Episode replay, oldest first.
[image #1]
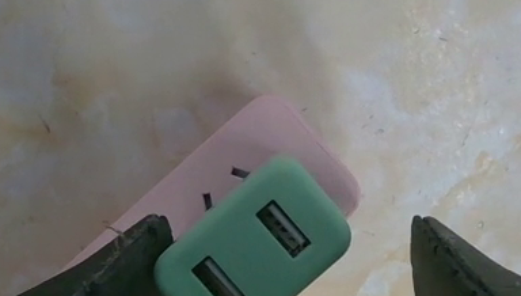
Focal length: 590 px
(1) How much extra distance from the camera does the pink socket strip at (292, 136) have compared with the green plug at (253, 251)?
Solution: 3.8 cm
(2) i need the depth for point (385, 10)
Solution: 19.2 cm
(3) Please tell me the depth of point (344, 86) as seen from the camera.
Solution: 19.7 cm
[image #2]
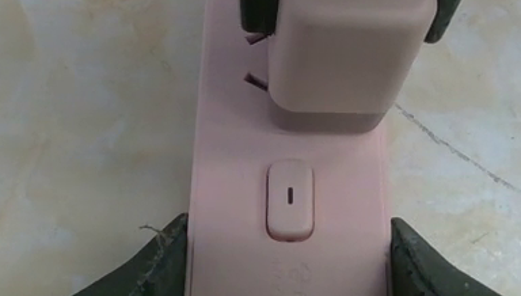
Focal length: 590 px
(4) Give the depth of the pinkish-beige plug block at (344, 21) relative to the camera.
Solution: 9.6 cm
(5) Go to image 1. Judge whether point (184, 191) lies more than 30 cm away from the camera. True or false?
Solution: false
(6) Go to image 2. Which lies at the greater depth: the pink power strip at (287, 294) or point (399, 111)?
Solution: point (399, 111)
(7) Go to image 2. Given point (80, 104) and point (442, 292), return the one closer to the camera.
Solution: point (442, 292)
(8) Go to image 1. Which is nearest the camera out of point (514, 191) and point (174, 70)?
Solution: point (174, 70)
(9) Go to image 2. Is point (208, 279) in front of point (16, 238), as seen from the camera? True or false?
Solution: true
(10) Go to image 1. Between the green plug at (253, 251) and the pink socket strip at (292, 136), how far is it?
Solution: 4.8 cm
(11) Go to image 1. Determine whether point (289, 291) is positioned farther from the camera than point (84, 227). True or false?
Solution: false
